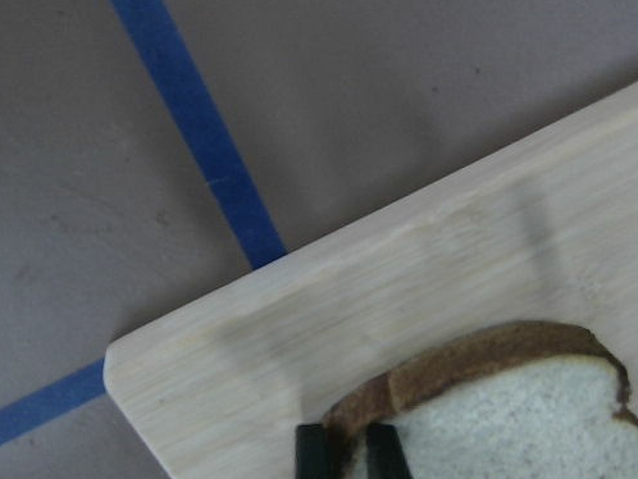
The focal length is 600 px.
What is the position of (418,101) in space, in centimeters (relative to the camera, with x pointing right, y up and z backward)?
(2.5, 3.4, -14.9)

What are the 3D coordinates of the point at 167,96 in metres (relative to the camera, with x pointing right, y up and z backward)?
(-0.034, 0.032, -0.133)

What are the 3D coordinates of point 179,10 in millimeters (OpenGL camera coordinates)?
(-30, 49, -128)

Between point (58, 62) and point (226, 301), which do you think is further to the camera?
point (226, 301)

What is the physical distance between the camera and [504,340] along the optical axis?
0.157 metres

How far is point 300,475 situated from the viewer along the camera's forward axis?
0.130m

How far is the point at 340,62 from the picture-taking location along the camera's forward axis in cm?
14.0

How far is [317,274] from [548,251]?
6.2 centimetres

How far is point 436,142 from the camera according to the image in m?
0.154

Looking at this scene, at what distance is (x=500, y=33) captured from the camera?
0.484 ft

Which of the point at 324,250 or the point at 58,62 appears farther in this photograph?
the point at 324,250

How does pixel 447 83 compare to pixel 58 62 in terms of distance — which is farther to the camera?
pixel 447 83

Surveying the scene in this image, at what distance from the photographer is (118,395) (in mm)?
143

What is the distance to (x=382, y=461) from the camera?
0.135 meters

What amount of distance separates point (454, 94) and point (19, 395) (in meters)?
0.135

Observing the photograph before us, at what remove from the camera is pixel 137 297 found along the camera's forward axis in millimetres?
149

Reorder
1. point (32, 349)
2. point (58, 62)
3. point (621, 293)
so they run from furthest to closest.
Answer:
point (621, 293) → point (32, 349) → point (58, 62)

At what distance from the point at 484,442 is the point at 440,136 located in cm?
8.2

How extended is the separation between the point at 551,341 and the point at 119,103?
0.400 feet

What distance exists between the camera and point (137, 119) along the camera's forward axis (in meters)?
0.134

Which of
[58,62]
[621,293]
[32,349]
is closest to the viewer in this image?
[58,62]

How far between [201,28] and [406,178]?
62mm
